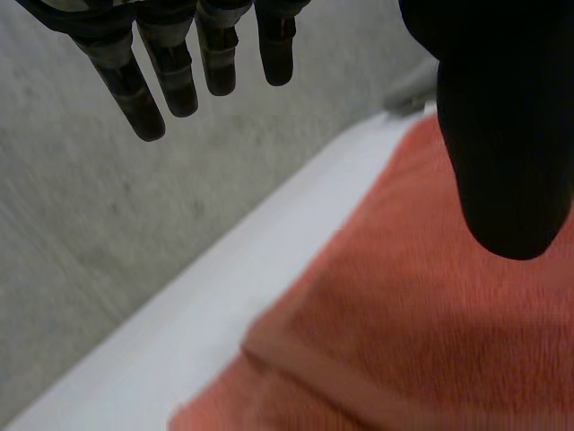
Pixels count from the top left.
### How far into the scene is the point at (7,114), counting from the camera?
About 49.2 cm

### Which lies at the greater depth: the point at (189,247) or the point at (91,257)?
The point at (189,247)

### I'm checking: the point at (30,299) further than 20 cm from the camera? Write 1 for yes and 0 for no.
1

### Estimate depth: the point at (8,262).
About 47.1 cm

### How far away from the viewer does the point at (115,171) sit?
About 56.6 cm

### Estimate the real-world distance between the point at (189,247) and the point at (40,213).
About 22.6 cm

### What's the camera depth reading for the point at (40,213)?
About 50.0 cm

